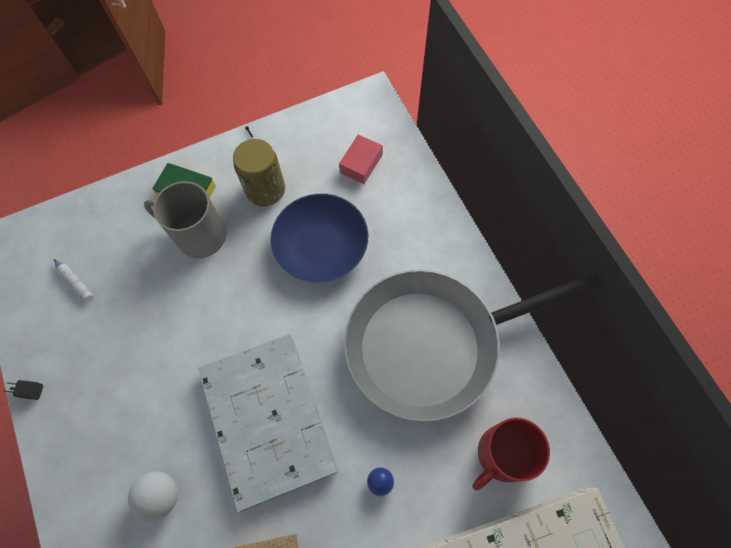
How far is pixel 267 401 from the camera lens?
33.22 inches

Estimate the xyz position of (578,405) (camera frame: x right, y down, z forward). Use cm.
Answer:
(33.2, 20.5, 86.4)

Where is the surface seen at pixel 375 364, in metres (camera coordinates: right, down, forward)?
(0.015, 0.145, 0.889)

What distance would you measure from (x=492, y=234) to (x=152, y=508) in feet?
2.68

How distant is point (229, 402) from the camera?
2.770 ft

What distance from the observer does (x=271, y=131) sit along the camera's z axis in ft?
3.48

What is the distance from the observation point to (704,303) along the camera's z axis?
166.5 cm

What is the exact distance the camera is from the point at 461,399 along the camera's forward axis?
84.7cm

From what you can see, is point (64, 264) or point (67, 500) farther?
point (64, 264)

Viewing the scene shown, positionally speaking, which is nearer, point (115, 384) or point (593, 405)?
point (115, 384)

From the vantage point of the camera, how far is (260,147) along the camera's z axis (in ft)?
3.00

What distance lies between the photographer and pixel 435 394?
34.27 inches

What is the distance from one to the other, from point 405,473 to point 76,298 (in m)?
0.62

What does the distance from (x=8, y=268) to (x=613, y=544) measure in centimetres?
104.3

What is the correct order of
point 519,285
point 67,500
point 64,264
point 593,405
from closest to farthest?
point 67,500
point 64,264
point 593,405
point 519,285

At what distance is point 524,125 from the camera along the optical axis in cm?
89.0

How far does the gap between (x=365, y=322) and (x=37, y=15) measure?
6.525 feet

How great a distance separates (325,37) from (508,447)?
170.8 centimetres

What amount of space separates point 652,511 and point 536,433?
423 mm

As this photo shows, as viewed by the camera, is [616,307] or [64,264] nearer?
[616,307]

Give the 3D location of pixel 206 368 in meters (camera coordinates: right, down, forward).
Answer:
(-0.248, 0.147, 0.864)

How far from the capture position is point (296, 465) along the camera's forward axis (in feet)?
2.66

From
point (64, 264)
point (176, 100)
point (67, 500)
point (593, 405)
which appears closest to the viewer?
point (67, 500)
